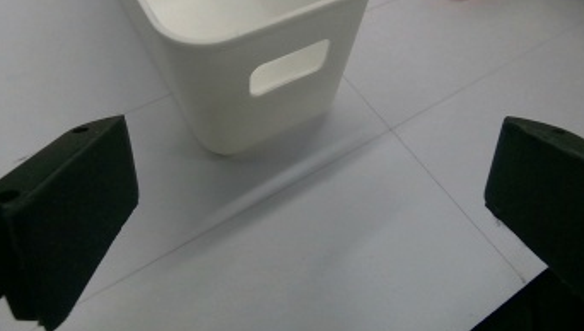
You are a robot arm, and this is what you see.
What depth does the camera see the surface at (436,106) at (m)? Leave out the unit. 0.238
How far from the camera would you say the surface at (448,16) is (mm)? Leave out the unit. 278
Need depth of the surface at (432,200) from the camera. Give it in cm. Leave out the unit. 20.6
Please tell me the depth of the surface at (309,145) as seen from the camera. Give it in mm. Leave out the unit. 219
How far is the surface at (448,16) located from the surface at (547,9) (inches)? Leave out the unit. 3.2
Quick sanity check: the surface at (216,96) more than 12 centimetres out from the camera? Yes
